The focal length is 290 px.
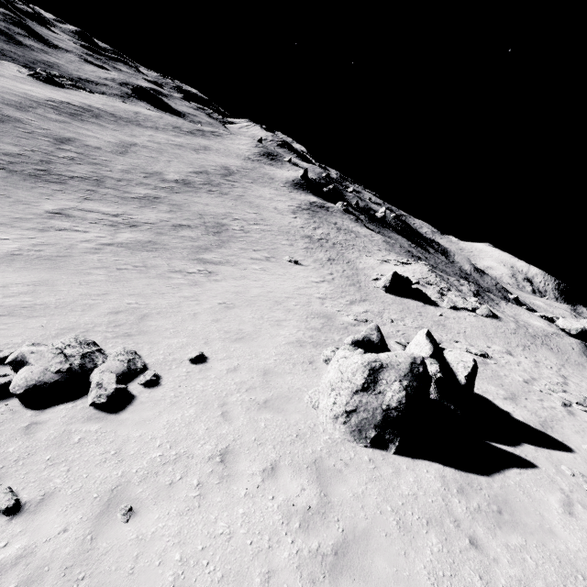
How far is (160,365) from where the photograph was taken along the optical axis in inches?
380

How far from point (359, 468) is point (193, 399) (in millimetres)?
4800

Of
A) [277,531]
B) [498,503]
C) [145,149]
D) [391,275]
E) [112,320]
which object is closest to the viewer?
[277,531]

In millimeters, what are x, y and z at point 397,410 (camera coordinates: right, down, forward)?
(2862, 3216, 8070)

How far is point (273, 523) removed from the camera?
5.45 meters

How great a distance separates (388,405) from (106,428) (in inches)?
278

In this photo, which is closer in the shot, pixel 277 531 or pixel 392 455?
pixel 277 531

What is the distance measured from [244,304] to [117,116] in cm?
8429

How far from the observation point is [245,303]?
17141 mm

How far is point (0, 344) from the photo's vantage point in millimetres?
8758

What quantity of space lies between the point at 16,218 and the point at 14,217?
16cm

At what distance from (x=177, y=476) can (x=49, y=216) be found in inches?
949

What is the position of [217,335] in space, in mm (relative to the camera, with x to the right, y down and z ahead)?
(-3245, 1790, 12586)

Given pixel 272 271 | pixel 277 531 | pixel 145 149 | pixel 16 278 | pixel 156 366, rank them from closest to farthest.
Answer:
pixel 277 531
pixel 156 366
pixel 16 278
pixel 272 271
pixel 145 149

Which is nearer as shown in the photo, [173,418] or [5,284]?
[173,418]

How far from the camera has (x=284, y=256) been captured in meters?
32.8

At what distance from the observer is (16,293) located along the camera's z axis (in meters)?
11.8

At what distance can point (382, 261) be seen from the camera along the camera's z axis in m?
40.2

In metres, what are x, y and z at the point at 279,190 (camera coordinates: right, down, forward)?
(-3.28, -23.82, 67.75)

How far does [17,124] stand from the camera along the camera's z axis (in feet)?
123

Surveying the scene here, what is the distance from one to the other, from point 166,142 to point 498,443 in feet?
271

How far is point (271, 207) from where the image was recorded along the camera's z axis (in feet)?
168

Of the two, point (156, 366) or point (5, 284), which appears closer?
point (156, 366)
